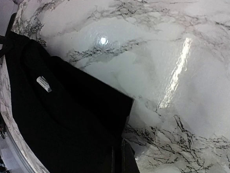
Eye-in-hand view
Query: How far is the point at (191,153) from where the picture was taken in inches? Roughly is fine. Say it as you would aloud.
Result: Five inches
Query: Which is farther out, the point at (211,132) or the point at (112,36)?
Result: The point at (112,36)
Query: In this picture, how far from the camera is the point at (217,147) in inches? Roughly is fine. Say it as you would aloud.
Result: Four inches
Query: Please tell me the depth of the point at (208,124) as seen from the camera. Use inches. Roughly is fine. Say it as you would aloud.
Result: Four inches
Query: Camera distance of the point at (216,88) in inches? Roughly is fine. Say it as you would aloud.
Result: Four inches
Query: If you stretched a string from the point at (194,66) straight to the point at (191,153), how long would it be in inches? Roughly is fine. Say it as you would aloud.
Result: Four inches
Query: Tell me how far into the scene the point at (194,66) sits, measured from the camera. Use inches. Roughly is fine. Say it as you would aloud.
Result: Five inches
